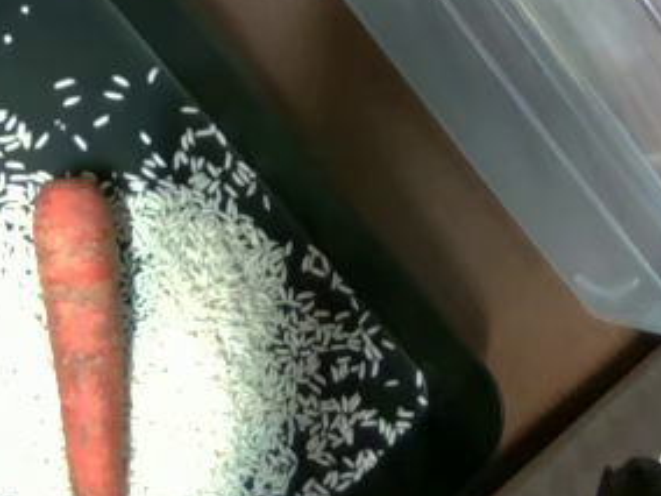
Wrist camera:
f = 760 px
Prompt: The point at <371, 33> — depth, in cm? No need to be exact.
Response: roughly 31 centimetres

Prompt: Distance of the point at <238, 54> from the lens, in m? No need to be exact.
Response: roughly 0.29 metres

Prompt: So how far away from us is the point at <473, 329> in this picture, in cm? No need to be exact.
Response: roughly 33 centimetres

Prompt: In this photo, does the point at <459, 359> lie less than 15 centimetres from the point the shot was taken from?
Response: no

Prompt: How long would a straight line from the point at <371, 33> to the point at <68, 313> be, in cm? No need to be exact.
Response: roughly 16 centimetres

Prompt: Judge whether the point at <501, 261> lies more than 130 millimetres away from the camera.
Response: yes

